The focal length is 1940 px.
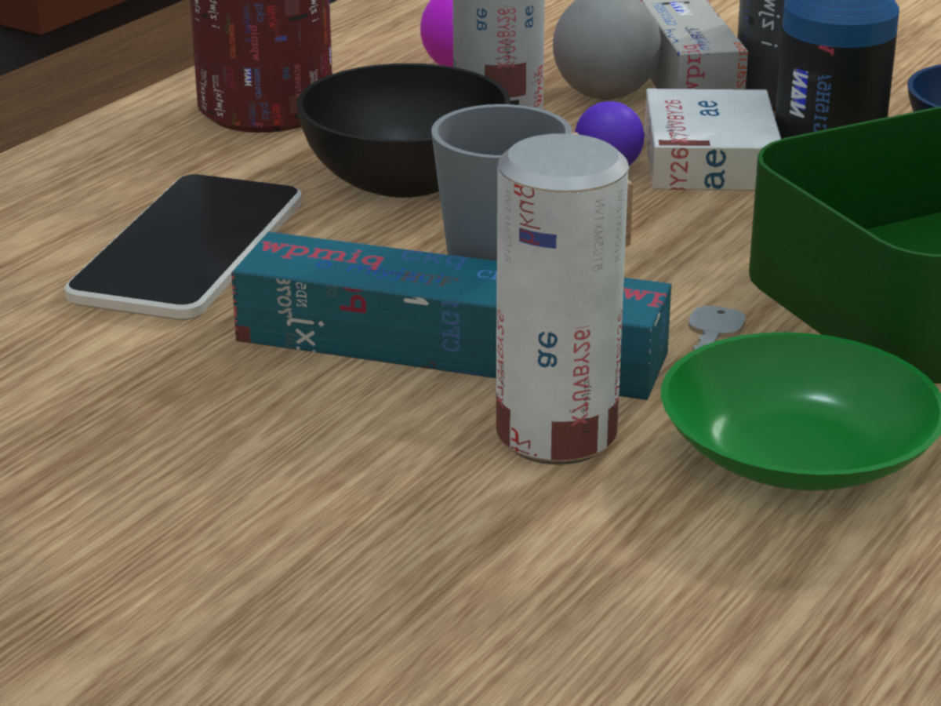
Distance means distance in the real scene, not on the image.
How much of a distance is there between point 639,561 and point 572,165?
6.31 inches

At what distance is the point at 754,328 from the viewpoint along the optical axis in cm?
94.0

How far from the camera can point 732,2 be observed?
53.84 inches

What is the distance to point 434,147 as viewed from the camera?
0.920 metres

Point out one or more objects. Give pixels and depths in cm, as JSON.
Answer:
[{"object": "ball", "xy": [614, 128], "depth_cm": 108.0}, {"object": "key", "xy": [715, 323], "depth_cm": 93.8}]

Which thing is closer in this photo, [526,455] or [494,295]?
[526,455]

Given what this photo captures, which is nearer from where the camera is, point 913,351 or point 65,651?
point 65,651

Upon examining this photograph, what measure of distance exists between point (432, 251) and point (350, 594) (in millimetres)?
305

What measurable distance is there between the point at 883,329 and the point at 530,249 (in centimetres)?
20.0

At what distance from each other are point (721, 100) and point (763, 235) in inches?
7.50

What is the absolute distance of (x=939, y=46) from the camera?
128.8cm

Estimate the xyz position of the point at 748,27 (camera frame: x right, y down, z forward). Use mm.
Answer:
(168, -197, 1173)

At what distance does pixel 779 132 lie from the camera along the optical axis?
43.68 inches

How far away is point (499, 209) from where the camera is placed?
2.598ft

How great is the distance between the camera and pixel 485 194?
2.978ft

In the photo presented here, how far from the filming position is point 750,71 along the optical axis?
1.181 meters

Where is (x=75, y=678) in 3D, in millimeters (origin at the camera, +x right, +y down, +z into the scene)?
(-143, 118, 704)

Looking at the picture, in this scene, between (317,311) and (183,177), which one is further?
(183,177)
